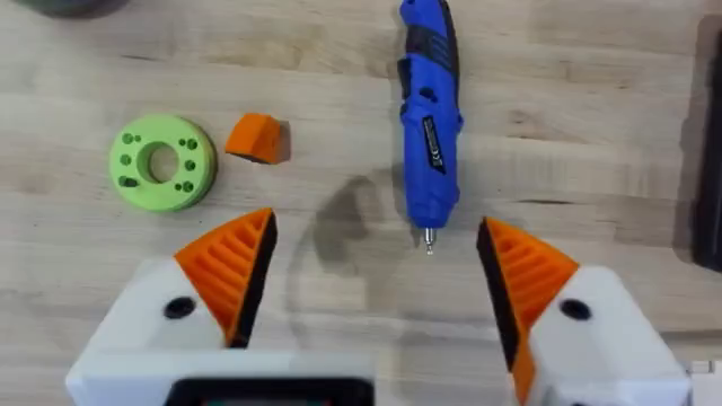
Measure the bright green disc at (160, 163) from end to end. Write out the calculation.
Actual size ~ 9.1 cm
Edge pixels: (109, 163), (214, 163)
Apparent size = 214 - 109 = 105 px
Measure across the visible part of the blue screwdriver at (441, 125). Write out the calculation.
Actual size ~ 5.2 cm
Edge pixels: (404, 128), (463, 124)
Apparent size = sqrt((463 - 404)**2 + (128 - 124)**2) = 59 px
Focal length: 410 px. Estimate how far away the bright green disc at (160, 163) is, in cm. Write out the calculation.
Distance = focal length * actual size / apparent size = 410 * 9.1 / 105 = 35.5 cm
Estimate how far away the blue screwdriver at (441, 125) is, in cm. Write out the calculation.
Distance = focal length * actual size / apparent size = 410 * 5.2 / 59 = 36.1 cm
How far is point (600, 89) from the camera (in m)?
0.39
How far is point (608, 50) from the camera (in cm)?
39.1
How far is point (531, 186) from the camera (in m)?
0.39
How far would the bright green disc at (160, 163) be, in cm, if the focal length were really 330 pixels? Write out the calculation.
Distance = focal length * actual size / apparent size = 330 * 9.1 / 105 = 28.6 cm
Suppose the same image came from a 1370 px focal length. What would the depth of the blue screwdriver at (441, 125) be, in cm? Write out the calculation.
Distance = focal length * actual size / apparent size = 1370 * 5.2 / 59 = 120.7 cm
